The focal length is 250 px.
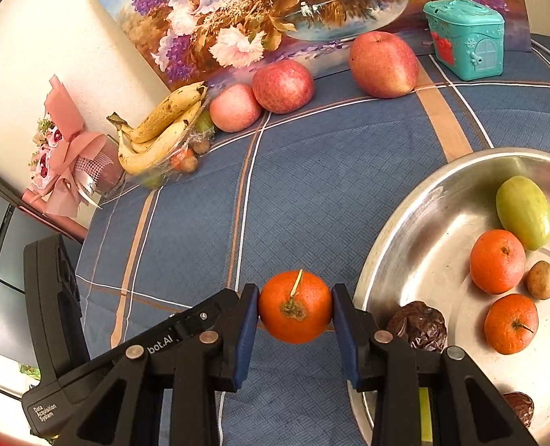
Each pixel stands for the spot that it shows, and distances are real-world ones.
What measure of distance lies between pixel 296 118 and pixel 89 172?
48.1 cm

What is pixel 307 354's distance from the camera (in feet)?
0.517

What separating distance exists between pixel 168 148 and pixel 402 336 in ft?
1.144

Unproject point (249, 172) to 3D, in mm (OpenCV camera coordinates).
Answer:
(-29, -56, 271)

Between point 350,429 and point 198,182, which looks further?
point 198,182

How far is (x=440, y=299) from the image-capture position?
127 mm

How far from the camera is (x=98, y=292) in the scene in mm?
386

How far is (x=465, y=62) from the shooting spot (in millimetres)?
160

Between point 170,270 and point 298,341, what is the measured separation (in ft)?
0.714

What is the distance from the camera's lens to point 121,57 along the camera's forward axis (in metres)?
0.348

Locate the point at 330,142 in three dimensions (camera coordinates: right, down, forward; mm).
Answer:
(53, -79, 229)

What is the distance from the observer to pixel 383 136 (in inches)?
7.81

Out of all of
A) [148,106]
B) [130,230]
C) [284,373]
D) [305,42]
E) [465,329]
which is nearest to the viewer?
[465,329]

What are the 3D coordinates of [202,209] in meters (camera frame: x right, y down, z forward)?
(-0.088, -0.017, 0.292)

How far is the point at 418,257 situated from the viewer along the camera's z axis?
0.140 meters

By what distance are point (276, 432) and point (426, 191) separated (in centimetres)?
20.3

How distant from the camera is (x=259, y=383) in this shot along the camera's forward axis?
165 millimetres

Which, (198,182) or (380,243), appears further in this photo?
(198,182)

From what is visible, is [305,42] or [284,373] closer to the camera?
[284,373]

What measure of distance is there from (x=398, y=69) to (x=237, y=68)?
0.234 meters

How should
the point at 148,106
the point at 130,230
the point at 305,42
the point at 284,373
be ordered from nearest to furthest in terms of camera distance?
the point at 284,373 → the point at 305,42 → the point at 130,230 → the point at 148,106

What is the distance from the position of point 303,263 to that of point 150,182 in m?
0.321

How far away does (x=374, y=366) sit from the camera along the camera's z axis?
70mm
